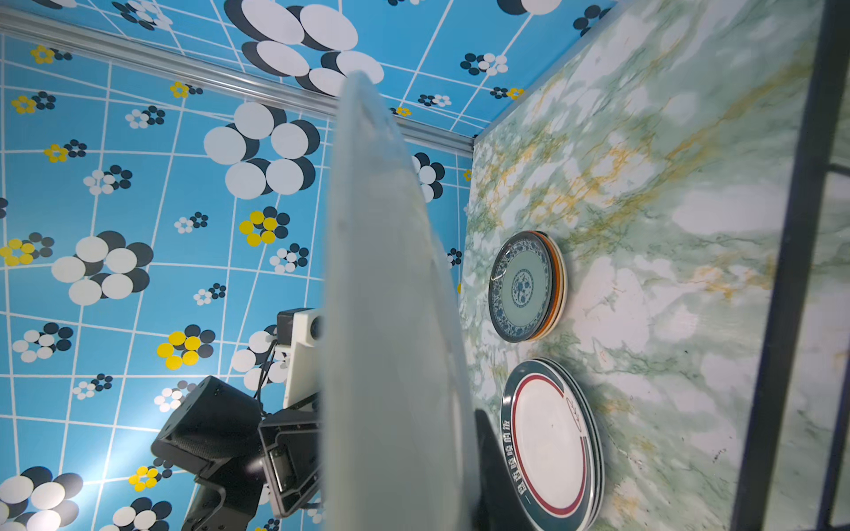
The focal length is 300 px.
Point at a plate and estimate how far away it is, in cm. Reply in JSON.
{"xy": [520, 294], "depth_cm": 42.3}
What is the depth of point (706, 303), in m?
0.239
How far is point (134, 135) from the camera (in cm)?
59.0
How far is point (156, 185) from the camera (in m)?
0.601
